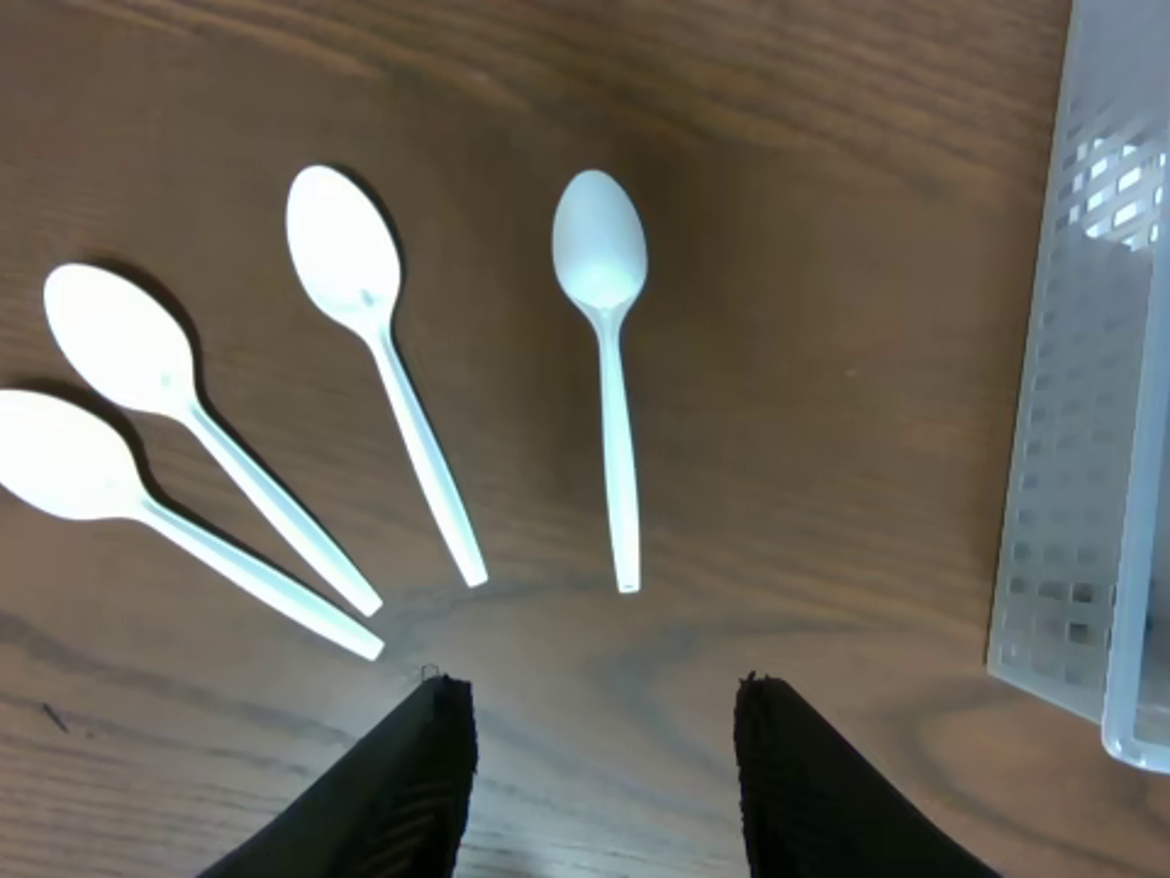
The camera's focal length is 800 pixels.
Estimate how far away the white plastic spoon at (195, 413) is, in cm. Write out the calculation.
Actual size: about 17.2 cm
Edge pixels: (54, 272), (381, 600)
Size in pixels = sqrt((381 - 54)^2 + (600 - 272)^2) = 463 px
Depth = focal length * actual size / size in pixels = 800 * 17.2 / 463 = 29.7 cm
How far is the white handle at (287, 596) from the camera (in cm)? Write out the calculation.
Actual size: about 10.2 cm
Edge pixels: (141, 506), (378, 652)
Size in pixels = sqrt((378 - 141)^2 + (652 - 506)^2) = 278 px
Depth = focal length * actual size / size in pixels = 800 * 10.2 / 278 = 29.4 cm
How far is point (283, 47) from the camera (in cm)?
31.8
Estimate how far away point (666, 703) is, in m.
0.30
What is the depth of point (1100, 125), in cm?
31.0
